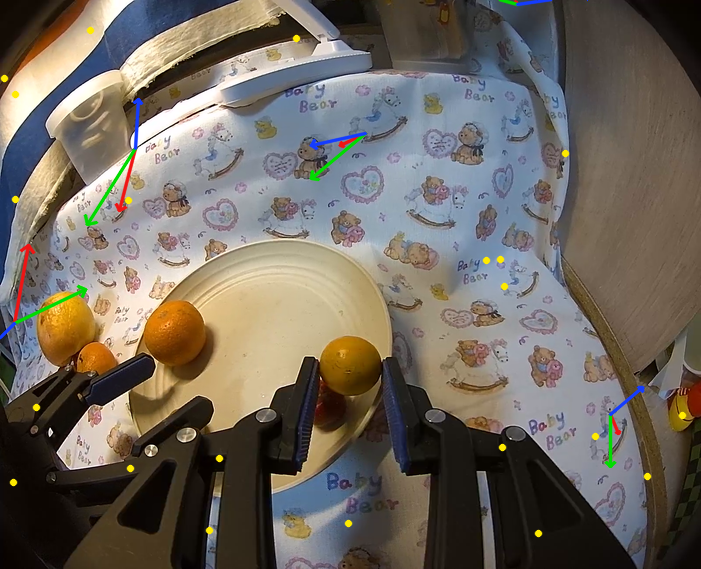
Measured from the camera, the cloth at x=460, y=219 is 0.207 m away.
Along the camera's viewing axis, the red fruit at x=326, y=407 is 0.130 m out.
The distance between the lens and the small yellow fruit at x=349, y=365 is 0.111 m.
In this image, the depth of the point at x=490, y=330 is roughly 0.184 m.
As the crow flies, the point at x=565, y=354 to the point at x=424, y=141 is 0.199 m.
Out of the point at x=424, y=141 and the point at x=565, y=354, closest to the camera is the point at x=565, y=354.
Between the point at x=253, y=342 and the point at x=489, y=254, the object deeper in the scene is the point at x=489, y=254.
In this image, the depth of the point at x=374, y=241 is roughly 0.239 m.
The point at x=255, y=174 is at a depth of 0.195 m.
